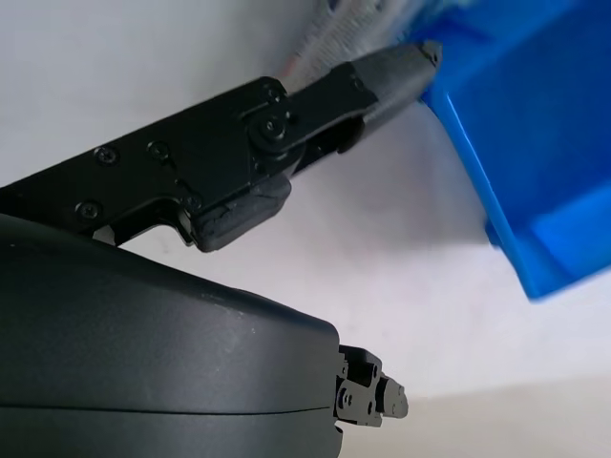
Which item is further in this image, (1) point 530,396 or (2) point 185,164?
(1) point 530,396

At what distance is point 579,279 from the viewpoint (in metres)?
0.270

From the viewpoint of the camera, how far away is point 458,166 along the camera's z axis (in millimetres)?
277

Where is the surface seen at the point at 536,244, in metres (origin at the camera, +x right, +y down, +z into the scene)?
(0.181, 0.012, 0.304)

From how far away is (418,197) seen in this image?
0.294 meters

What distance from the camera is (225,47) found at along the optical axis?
0.227 metres

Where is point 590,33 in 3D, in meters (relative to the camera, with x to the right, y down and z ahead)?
(0.170, -0.120, 0.228)

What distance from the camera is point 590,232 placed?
0.286 metres

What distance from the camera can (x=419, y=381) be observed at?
46.8 centimetres

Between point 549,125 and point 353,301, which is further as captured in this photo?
point 353,301

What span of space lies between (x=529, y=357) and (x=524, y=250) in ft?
0.718

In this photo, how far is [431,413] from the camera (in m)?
0.526

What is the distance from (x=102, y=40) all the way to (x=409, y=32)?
0.179 m

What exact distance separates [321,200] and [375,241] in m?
0.065

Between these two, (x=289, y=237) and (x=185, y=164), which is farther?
(x=289, y=237)

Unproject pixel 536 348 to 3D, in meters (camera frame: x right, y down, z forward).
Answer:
(0.261, 0.139, 0.437)

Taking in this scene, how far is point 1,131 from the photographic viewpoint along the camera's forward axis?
0.252m

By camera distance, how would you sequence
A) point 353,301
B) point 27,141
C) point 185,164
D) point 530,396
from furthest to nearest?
point 530,396 > point 353,301 > point 27,141 > point 185,164

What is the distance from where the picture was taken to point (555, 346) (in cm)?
43.5

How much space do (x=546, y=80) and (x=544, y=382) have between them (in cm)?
41.3

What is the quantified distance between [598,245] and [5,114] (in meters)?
0.426

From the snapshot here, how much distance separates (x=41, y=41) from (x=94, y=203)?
0.723ft

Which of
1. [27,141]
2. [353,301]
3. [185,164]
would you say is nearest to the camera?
[185,164]
